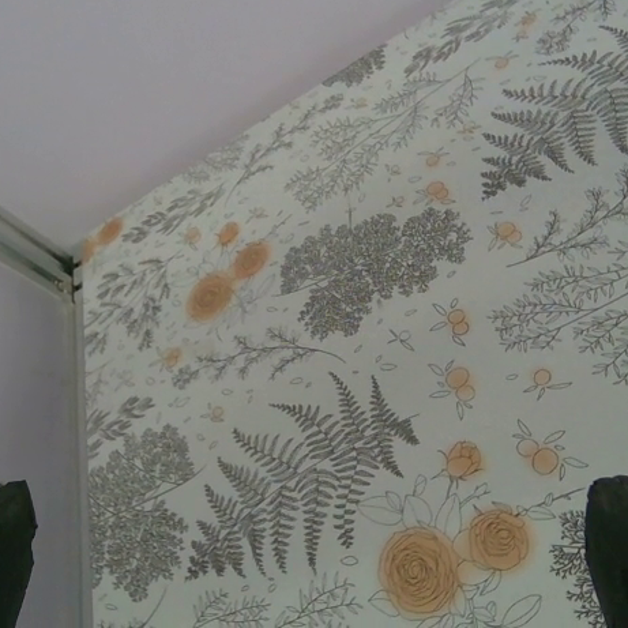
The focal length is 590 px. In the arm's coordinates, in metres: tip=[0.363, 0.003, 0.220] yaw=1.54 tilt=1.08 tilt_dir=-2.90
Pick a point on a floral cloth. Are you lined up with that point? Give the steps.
Floral cloth: pixel (491, 290)
Spot straight below the gripper: (531, 619)
Offset right in the picture ≈ 0.013 m, ignoring height (the point only appears left of the landing spot because of the viewpoint)
Offset up in the picture ≈ 0.163 m
Picture right, in the arm's axes = (cos(yaw), sin(yaw)) = (cos(1.54), sin(1.54)) = (0.031, 1.000)
Picture up, in the arm's axes = (-sin(yaw), cos(yaw)) = (-1.000, 0.031)
Move = offset right · picture right + offset up · picture up = 0.013 · (0.031, 1.000) + 0.163 · (-1.000, 0.031) = (-0.163, 0.018) m
New position = tip + move = (0.363, 0.003) + (-0.163, 0.018) = (0.200, 0.021) m
Distance to move = √((-0.163)² + 0.018²) = 0.164 m
Lined up (within 0.02 m)? 0.164 ≥ 0.02, so no
